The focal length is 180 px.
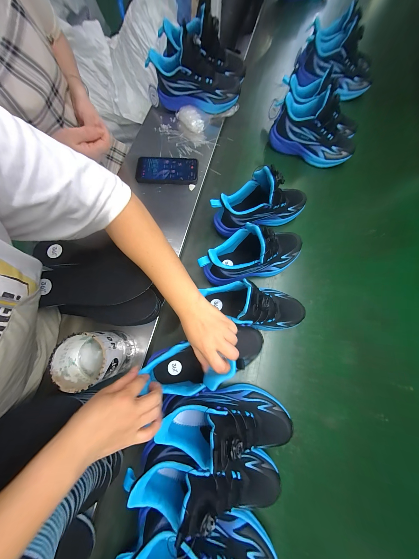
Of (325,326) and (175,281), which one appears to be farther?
(325,326)

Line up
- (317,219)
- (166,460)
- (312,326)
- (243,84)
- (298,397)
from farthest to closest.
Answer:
(243,84)
(317,219)
(312,326)
(298,397)
(166,460)

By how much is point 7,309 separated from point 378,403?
2.091 feet

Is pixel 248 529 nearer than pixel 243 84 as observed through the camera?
Yes

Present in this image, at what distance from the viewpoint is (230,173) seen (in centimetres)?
53.4

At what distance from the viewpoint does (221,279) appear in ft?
1.34

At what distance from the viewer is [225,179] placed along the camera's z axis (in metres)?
0.53

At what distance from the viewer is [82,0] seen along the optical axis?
1274 millimetres

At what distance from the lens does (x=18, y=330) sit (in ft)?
0.61

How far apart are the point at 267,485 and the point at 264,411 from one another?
0.11 meters

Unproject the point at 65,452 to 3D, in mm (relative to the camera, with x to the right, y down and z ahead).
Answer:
(-151, 181, 190)

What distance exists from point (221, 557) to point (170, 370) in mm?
258

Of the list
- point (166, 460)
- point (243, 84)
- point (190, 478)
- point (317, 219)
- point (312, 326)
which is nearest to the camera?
point (190, 478)

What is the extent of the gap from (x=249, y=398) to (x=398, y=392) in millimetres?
337

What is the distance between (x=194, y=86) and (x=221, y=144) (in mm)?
150

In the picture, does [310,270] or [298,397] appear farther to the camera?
[310,270]

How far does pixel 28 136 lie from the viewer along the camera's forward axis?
0.529 ft

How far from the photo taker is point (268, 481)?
0.994 feet

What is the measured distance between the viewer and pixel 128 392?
0.24 metres

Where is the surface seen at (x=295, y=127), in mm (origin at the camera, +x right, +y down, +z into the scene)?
(237, -417, 499)

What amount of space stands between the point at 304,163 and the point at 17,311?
2.366ft

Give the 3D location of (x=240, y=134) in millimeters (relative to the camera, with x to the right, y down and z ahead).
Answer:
(99, -453, 567)

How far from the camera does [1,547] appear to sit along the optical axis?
0.15 meters
